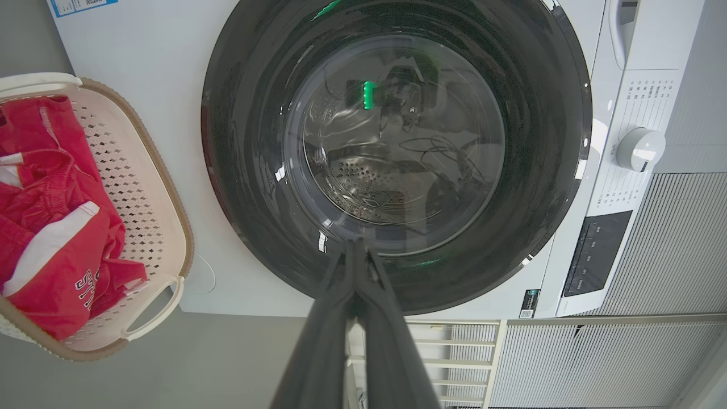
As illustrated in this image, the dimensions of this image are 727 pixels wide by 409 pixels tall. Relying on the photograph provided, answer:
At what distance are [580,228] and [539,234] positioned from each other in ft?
0.302

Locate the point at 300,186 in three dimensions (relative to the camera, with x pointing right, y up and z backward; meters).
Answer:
(-0.092, 0.019, -0.404)

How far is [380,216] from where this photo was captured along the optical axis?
409 mm

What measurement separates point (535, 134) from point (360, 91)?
0.209 metres

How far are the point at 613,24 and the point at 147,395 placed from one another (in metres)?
0.858

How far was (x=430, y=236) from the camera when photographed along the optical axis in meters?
0.397

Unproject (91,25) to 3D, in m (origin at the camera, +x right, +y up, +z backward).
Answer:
(-0.336, 0.215, -0.319)

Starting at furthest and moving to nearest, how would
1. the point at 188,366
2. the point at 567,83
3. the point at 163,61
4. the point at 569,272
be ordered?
the point at 188,366, the point at 569,272, the point at 163,61, the point at 567,83

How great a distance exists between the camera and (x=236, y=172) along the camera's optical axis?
34.8cm

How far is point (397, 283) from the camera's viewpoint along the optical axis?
405 mm

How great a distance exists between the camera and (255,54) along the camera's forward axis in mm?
296

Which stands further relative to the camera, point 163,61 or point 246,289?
point 246,289

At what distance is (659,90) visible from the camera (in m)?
0.299

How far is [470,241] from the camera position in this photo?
1.245 ft

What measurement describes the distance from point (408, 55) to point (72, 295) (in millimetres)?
448

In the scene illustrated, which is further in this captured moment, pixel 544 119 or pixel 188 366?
pixel 188 366

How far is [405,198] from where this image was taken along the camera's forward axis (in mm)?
393
